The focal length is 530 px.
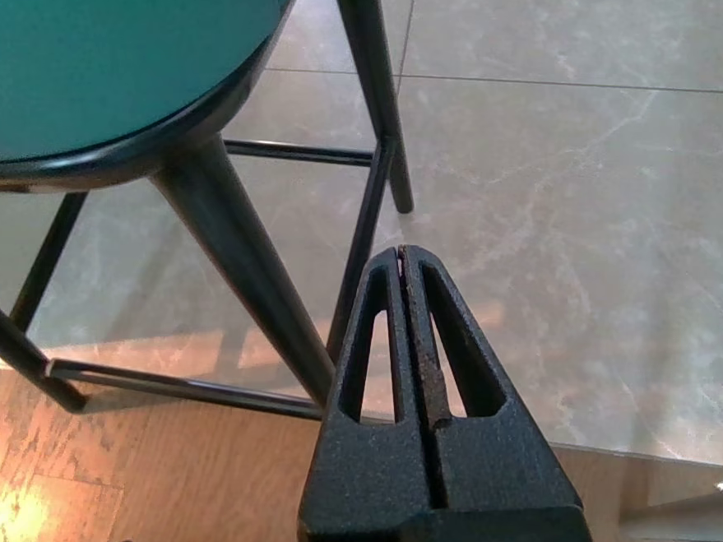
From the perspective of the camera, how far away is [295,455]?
0.649 metres

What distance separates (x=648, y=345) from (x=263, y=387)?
19.75 inches

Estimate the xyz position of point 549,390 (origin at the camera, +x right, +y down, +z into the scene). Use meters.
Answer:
(0.235, 0.150, 0.661)

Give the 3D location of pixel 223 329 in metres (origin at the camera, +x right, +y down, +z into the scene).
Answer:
(-0.193, 0.081, 0.732)

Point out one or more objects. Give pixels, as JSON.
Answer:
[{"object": "stool", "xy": [37, 56]}]

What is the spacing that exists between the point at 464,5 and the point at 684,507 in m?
0.909

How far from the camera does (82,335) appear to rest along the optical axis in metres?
0.744

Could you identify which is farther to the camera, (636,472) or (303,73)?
(303,73)

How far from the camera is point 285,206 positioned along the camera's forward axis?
2.710ft

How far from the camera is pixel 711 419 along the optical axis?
627mm

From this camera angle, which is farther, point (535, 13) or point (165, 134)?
point (535, 13)

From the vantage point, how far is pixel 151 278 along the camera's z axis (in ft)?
2.553

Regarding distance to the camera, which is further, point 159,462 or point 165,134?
point 159,462

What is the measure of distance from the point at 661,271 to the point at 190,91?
71.2 cm

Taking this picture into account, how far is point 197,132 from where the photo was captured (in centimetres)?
20.9

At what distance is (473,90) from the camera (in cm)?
90.9

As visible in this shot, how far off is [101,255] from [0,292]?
0.148 metres

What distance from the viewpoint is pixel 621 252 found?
0.742 m
